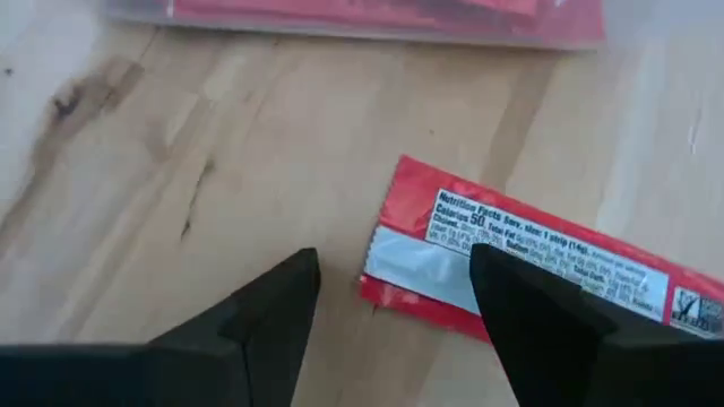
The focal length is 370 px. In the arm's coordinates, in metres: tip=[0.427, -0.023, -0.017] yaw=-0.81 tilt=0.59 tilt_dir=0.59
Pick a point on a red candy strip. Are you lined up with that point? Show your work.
Red candy strip: pixel (520, 230)
Where the gripper would land: (396, 267)
Gap right in the image: about 0.037 m
Gap up in the image: about 0.012 m
Image right, in the arm's axes = (cos(yaw), sin(yaw)) = (cos(-0.81), sin(-0.81)) = (0.689, -0.724)
Image up, in the arm's axes = (-sin(yaw), cos(yaw)) = (0.724, 0.689)
Move = gap right * image right + gap up * image up = 0.037 * (0.689, -0.724) + 0.012 * (0.724, 0.689) = (0.034, -0.019) m
New position = tip + move = (0.427, -0.023) + (0.034, -0.019) = (0.461, -0.042) m
Distance to move = sqrt(0.034^2 + (-0.019)^2) = 0.039 m
Lined up (within 0.02 m)? 0.039 >= 0.02, so no
